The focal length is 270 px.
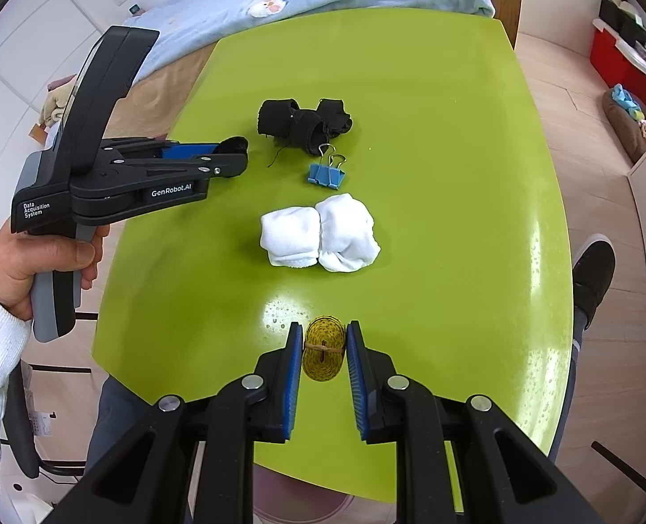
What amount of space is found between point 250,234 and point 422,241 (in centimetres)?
12.7

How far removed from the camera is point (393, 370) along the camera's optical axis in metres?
0.091

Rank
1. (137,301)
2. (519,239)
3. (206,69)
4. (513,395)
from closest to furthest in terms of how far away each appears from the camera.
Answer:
(513,395), (519,239), (137,301), (206,69)

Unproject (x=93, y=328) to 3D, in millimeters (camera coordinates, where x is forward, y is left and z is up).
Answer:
(770, 900, -258)

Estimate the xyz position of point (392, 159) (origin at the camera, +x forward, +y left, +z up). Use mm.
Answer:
(198, -54, 80)

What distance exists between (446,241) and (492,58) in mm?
265

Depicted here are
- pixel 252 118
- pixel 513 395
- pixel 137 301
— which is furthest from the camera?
pixel 252 118

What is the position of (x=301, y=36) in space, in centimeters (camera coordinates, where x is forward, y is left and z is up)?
(30.0, 3.1, 33.1)

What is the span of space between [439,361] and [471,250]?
0.075 m

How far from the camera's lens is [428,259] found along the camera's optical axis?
169 millimetres

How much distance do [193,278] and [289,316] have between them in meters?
0.093

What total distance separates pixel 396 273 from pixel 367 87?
0.190 m

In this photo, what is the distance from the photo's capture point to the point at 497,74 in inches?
8.01

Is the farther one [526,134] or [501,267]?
[526,134]

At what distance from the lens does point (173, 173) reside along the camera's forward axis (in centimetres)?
13.4

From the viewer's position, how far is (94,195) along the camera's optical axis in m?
0.095

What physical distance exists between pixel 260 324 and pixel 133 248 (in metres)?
0.182

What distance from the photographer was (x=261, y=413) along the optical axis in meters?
0.071

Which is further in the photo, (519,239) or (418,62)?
(418,62)

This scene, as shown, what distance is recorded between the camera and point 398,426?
0.217 ft

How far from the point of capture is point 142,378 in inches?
7.70

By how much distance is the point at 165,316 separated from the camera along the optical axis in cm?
20.7

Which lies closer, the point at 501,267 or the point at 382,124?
the point at 501,267
